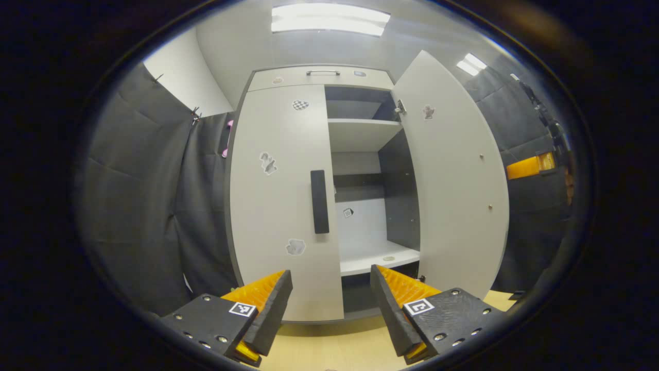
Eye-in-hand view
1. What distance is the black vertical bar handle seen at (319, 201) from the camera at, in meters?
0.267 meters
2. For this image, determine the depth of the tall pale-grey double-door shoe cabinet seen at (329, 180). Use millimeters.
301 millimeters
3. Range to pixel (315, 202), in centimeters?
26.7 centimeters
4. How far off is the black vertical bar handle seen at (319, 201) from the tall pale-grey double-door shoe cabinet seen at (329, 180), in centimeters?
5.6 centimeters
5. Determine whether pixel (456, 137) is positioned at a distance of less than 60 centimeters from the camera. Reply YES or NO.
YES
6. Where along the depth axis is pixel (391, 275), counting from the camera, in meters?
0.108 meters
